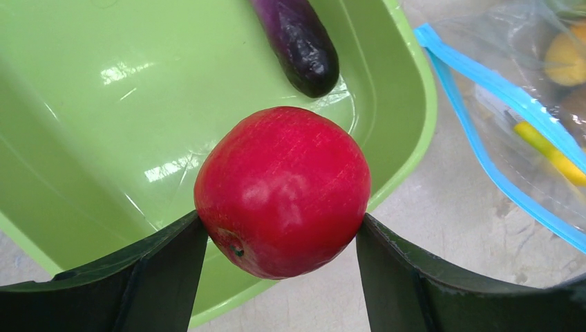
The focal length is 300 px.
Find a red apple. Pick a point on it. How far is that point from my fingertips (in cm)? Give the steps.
Where the fingertips would meet: pixel (282, 216), depth ≈ 14.8 cm
Red apple: pixel (281, 190), depth ≈ 10.8 cm
Ahead = object depth - fingertip depth = 10.8 - 14.8 = -4.0 cm
Right of the fingertips ≈ 0.2 cm
Down from the fingertips ≈ -1.6 cm
Straight-line distance = sqrt(ahead^2 + right^2 + down^2) = sqrt((-4.0)^2 + 0.2^2 + (-1.6)^2) = 4.3 cm
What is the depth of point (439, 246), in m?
0.30
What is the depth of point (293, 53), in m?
0.23
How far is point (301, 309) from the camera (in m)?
0.29
